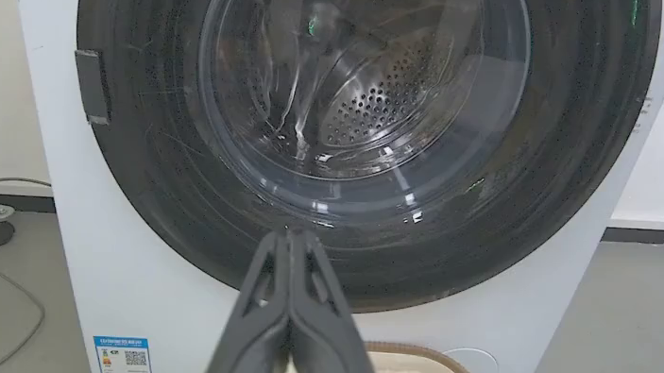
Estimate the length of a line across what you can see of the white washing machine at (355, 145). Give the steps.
Real size ≈ 60.3 cm
Endpoints: (44, 145), (640, 145)
Size in the image = 640 - 44 = 596 px
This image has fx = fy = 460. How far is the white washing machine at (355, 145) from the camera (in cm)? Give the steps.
Depth = focal length · real size / size in the image = 460 · 60.3 / 596 = 46.5 cm
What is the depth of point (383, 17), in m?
0.44
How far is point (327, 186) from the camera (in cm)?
53.2
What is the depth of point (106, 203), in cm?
48.7
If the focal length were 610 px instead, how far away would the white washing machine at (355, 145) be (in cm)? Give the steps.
Depth = focal length · real size / size in the image = 610 · 60.3 / 596 = 61.7 cm
